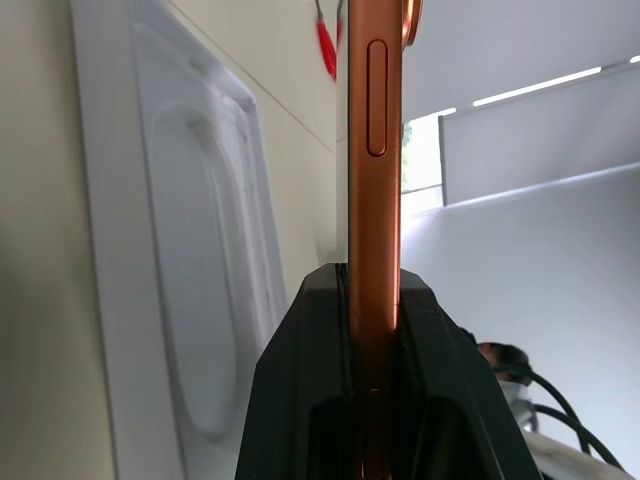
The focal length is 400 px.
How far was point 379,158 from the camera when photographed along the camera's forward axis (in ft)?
0.22

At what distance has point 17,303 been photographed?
0.291 ft

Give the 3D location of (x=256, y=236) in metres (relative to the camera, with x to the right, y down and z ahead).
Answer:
(-0.036, -0.003, 0.217)

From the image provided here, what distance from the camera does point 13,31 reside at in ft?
0.34

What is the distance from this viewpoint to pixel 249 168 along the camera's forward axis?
22.9cm

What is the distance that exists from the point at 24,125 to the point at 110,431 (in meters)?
0.08

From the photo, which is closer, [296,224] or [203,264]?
[203,264]

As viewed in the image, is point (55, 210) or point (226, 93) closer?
point (55, 210)

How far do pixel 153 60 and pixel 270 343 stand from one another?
140 mm

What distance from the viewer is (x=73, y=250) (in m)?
0.10

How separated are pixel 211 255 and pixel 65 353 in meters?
0.08

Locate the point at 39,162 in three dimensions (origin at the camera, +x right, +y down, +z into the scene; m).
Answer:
(-0.073, -0.021, 0.101)

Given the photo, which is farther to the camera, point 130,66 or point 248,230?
point 248,230

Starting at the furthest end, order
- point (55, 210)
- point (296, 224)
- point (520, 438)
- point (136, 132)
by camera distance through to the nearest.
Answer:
1. point (296, 224)
2. point (136, 132)
3. point (55, 210)
4. point (520, 438)

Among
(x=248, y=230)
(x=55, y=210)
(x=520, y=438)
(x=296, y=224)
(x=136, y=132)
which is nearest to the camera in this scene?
(x=520, y=438)

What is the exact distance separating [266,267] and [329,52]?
41.7 centimetres

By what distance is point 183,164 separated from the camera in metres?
0.16

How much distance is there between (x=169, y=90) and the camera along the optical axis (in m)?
0.16

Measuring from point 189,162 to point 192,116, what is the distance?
0.03 m

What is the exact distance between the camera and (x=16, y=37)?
4.04 inches

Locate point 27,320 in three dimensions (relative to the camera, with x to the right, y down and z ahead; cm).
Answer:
(-6.8, 1.8, 9.0)

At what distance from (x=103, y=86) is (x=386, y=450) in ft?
0.44

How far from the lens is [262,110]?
269mm
